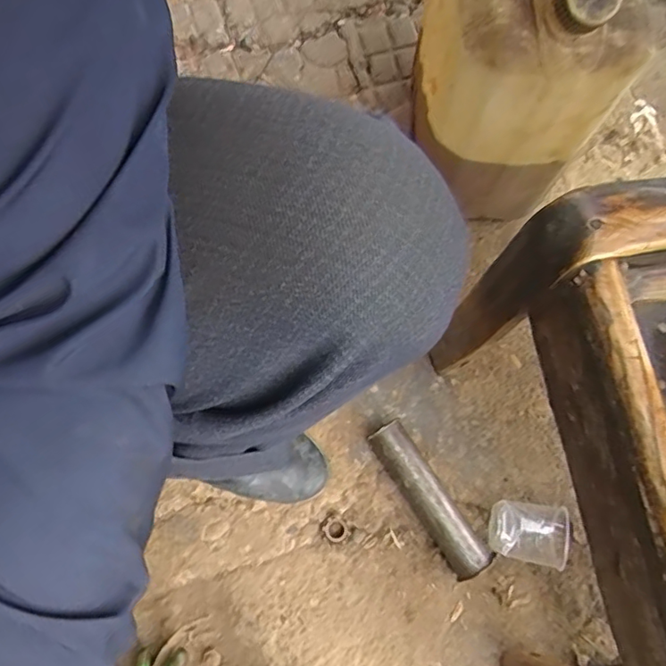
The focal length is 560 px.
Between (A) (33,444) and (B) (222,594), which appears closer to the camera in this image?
(A) (33,444)

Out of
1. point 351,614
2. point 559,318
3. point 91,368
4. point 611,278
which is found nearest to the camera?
point 91,368

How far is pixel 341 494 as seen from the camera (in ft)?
2.051

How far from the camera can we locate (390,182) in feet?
0.738

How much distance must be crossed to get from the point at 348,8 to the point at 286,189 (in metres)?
0.695

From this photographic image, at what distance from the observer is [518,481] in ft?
2.070

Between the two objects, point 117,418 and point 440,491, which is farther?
point 440,491

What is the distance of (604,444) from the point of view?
1.242ft

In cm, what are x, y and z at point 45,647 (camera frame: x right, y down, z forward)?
(-11.8, 12.9, 23.0)

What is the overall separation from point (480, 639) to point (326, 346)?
0.495 meters

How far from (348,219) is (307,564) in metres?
0.495

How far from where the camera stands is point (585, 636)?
59.1 cm

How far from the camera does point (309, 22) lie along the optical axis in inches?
30.55

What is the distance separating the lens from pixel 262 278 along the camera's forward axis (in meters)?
0.225

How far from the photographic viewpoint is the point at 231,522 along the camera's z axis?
2.011 feet

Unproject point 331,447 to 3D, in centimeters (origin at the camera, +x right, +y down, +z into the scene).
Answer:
(-0.2, 12.9, 63.2)

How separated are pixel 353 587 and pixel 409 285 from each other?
477mm

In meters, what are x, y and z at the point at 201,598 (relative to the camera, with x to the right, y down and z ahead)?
(-0.143, 0.288, 0.608)

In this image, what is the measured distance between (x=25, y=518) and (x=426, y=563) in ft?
1.591

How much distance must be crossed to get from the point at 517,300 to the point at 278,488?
0.305 m

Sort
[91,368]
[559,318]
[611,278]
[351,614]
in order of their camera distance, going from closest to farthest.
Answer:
1. [91,368]
2. [611,278]
3. [559,318]
4. [351,614]

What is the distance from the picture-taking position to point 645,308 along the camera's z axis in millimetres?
376

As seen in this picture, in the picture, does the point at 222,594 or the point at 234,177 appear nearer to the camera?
the point at 234,177
